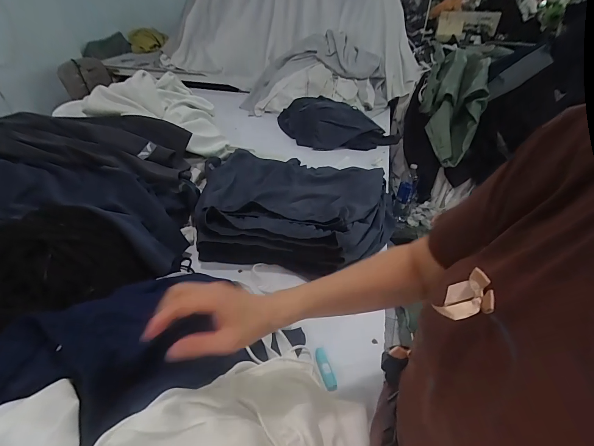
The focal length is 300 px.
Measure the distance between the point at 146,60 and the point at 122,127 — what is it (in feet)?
4.228

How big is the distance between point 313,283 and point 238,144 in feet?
3.733

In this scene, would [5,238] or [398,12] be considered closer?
[5,238]

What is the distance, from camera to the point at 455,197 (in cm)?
153.1

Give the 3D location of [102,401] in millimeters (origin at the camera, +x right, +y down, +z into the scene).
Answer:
(-237, 217, 371)

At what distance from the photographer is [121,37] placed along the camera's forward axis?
6.478 ft

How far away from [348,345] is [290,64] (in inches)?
53.47

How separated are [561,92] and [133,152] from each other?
5.211 ft

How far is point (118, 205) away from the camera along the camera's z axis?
0.664m

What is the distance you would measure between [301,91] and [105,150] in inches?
37.74

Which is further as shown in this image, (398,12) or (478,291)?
(398,12)

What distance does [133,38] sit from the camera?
1928 mm

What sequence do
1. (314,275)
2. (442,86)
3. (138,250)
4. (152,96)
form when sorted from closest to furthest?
(138,250), (314,275), (152,96), (442,86)

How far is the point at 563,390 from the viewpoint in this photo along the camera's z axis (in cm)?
15.9

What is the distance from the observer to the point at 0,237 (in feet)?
1.485

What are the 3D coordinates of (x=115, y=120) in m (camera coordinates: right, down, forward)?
(-0.483, -0.272, 0.811)

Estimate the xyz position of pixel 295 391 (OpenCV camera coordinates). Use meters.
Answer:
(-0.002, 0.239, 0.432)

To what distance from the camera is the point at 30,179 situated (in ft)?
2.039

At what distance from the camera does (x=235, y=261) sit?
27.86 inches

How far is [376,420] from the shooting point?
395mm

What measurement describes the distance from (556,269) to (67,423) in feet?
1.665

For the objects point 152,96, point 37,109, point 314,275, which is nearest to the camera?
point 314,275

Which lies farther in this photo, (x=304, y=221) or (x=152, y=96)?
(x=152, y=96)
